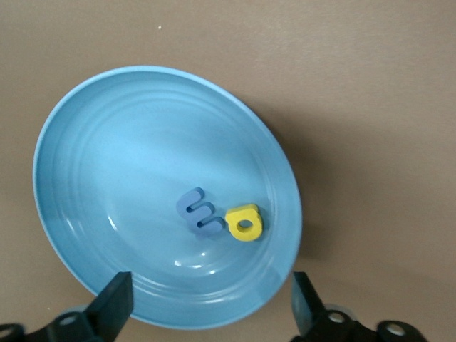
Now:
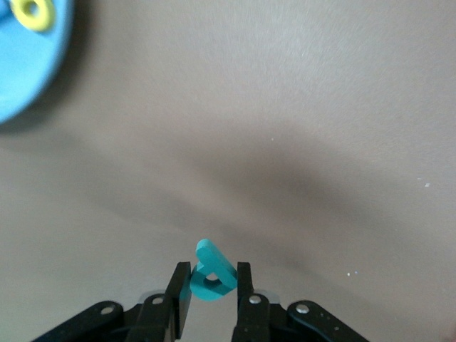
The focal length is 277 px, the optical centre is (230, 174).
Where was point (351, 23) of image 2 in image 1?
out of view
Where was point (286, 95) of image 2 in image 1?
out of view
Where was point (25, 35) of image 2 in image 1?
[235, 241]
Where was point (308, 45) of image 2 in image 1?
out of view
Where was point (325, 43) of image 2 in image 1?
out of view
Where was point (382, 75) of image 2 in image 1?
out of view
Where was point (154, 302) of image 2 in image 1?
on the gripper
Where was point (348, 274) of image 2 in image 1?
out of view
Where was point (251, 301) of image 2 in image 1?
on the gripper
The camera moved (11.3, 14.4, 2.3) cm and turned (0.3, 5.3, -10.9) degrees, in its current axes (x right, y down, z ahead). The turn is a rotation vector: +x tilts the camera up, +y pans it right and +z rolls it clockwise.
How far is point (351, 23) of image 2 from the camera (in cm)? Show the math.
Match in image 1: out of view, so can't triangulate
Depth ≈ 16.0 cm
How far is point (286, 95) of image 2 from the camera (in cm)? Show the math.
Match in image 1: out of view, so can't triangulate
Depth ≈ 17.7 cm
